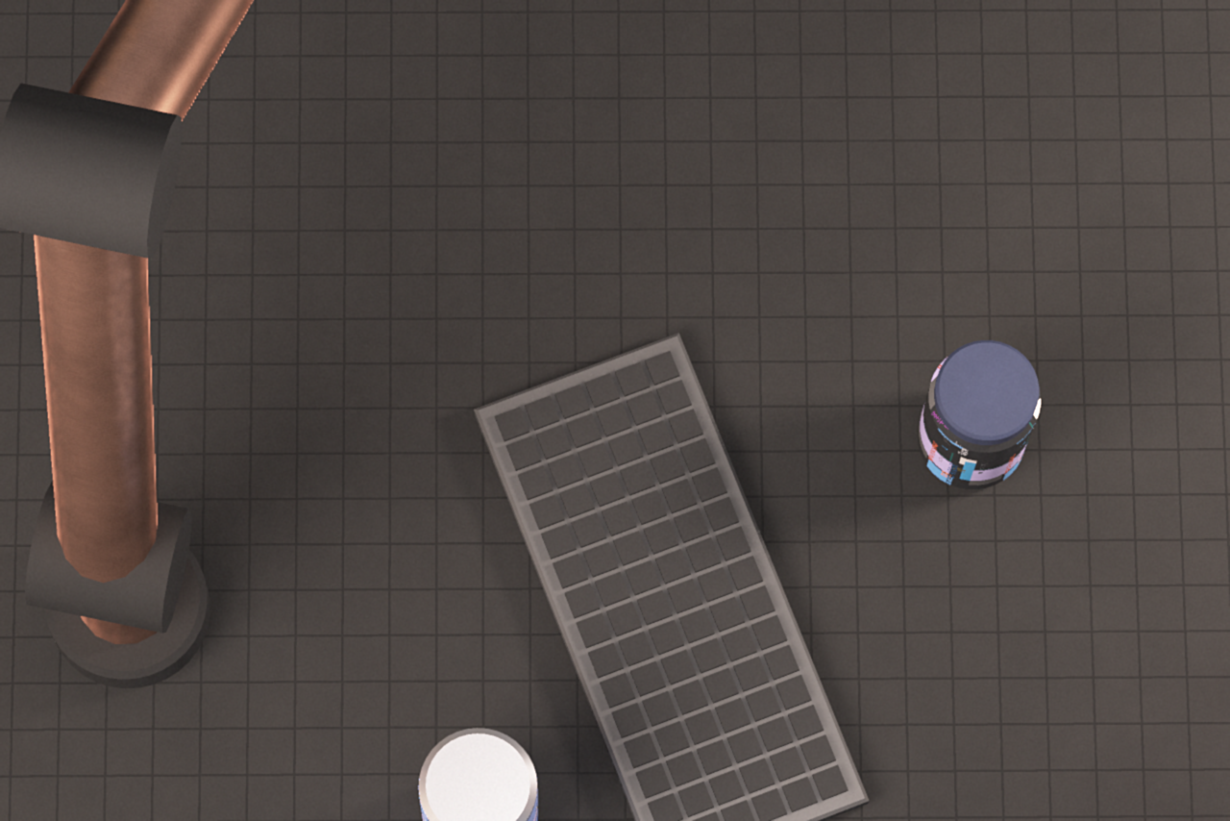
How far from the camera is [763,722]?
288.0cm

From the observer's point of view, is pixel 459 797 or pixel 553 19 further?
pixel 553 19

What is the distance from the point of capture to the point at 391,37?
2996 mm

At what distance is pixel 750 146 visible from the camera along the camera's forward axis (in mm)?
2982

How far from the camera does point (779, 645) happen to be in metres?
2.89

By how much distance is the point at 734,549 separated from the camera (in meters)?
2.90

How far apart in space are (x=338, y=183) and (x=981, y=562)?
446mm

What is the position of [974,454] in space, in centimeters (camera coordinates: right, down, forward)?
(20.6, 2.5, 284.3)

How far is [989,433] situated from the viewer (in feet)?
9.25

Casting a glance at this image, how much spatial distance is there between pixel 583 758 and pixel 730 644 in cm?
10.8

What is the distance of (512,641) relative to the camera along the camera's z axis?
290.4 centimetres

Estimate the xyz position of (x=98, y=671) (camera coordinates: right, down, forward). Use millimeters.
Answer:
(-298, 151, 2863)

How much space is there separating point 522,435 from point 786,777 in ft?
0.84

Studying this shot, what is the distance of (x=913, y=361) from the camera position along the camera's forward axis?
2.95 m

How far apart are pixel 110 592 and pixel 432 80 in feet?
1.40

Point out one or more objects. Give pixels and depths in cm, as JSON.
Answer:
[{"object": "keyboard", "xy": [668, 595], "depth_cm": 289.8}]
